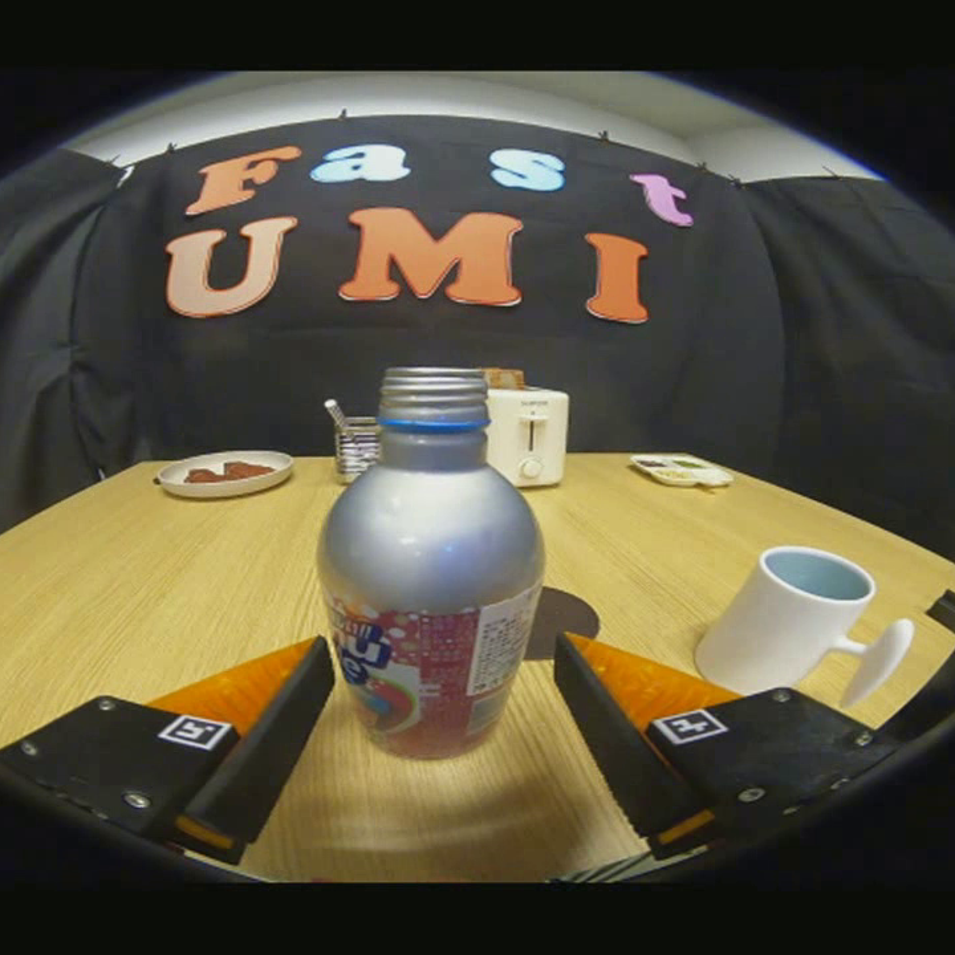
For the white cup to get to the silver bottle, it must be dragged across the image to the left.
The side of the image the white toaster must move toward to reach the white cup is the right.
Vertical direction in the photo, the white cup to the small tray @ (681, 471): up.
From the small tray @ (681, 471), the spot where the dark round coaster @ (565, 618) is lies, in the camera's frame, 30.3 cm to the left, 12.9 cm down and 33.7 cm back.
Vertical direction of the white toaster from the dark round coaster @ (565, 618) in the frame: up
